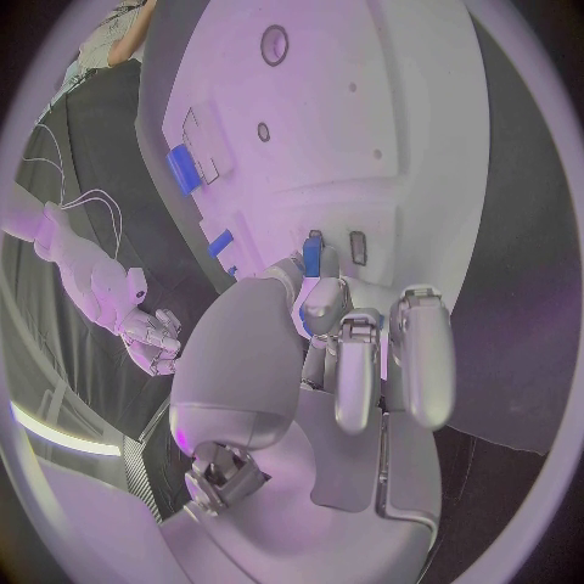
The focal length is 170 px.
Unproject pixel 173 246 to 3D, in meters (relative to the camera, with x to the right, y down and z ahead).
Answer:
(-0.760, -0.246, 0.858)

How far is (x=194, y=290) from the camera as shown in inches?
40.71

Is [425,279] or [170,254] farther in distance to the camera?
[170,254]

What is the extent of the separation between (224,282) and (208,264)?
82 mm

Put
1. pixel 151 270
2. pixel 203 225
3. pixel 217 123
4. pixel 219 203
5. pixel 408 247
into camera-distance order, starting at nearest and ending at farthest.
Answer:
pixel 408 247, pixel 217 123, pixel 219 203, pixel 203 225, pixel 151 270

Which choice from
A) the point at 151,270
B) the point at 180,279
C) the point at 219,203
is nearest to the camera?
the point at 219,203

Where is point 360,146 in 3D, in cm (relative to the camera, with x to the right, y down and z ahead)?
(3.6, -6.4, 7.1)

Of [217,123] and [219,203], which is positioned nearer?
[217,123]

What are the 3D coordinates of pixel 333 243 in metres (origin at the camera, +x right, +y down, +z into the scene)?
(0.032, -0.032, 0.126)

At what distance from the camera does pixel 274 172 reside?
0.118 meters

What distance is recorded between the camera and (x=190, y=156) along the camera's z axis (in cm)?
17.7

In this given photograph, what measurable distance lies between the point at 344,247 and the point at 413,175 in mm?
64

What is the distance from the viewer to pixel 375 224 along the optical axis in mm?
93

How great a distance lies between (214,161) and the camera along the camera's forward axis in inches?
5.33

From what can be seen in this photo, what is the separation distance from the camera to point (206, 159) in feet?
0.464

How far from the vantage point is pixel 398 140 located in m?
0.060

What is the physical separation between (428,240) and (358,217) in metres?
0.048

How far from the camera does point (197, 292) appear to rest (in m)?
1.060

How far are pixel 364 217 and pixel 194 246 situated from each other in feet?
1.870

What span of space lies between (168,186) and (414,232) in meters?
0.533

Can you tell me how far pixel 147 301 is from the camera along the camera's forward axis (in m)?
0.771

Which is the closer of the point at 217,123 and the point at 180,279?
the point at 217,123

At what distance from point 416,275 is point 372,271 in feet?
0.109
